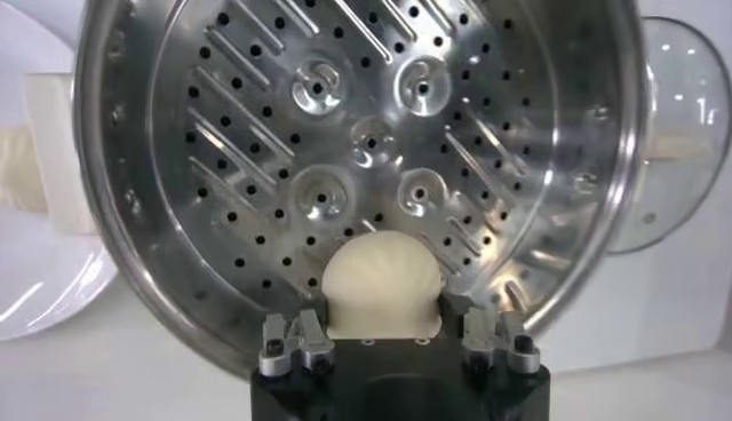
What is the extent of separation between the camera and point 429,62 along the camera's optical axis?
0.25 m

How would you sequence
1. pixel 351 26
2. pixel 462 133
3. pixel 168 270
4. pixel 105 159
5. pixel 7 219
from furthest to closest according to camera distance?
1. pixel 7 219
2. pixel 462 133
3. pixel 351 26
4. pixel 168 270
5. pixel 105 159

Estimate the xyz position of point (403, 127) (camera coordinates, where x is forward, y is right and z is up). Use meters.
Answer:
(0.261, 0.024, 0.062)

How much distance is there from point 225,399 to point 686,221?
634mm

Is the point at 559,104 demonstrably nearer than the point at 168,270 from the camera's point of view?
No

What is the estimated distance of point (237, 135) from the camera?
245 millimetres

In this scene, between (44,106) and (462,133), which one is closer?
(44,106)

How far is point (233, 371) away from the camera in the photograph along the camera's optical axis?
205 mm

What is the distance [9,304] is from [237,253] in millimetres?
294

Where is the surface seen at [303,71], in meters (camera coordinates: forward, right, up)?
(0.242, -0.042, 0.094)

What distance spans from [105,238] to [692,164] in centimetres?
62.4

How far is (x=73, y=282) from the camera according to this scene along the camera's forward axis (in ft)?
1.23

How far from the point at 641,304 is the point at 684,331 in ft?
0.33

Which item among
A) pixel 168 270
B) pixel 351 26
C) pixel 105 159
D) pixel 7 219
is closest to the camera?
pixel 105 159

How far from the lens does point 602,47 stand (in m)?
0.22

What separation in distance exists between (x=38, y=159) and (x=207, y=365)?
0.32 m

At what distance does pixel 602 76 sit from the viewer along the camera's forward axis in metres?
0.23

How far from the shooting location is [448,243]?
284 millimetres

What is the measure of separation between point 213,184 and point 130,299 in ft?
0.78

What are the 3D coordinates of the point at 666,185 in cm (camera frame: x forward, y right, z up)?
(47.1, 37.5, 4.0)

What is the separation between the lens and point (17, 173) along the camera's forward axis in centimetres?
34.9

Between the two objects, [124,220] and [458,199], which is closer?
[124,220]

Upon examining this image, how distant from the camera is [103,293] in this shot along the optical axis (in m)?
0.39
